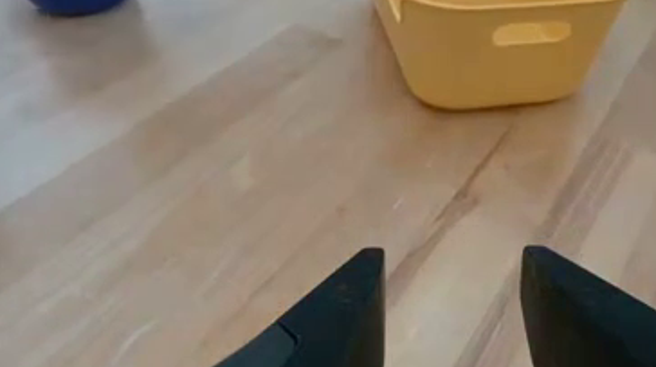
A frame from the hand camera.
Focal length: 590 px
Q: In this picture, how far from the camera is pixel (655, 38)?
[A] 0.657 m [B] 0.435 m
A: B
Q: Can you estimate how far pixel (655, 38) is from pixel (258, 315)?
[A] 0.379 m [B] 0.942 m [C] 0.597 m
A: A
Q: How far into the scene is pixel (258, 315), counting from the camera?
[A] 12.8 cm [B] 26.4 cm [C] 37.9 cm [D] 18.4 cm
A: B
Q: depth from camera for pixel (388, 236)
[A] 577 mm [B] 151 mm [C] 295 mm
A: C
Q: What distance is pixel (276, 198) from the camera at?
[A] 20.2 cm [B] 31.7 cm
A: B
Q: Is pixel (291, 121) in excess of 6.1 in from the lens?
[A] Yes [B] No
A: A
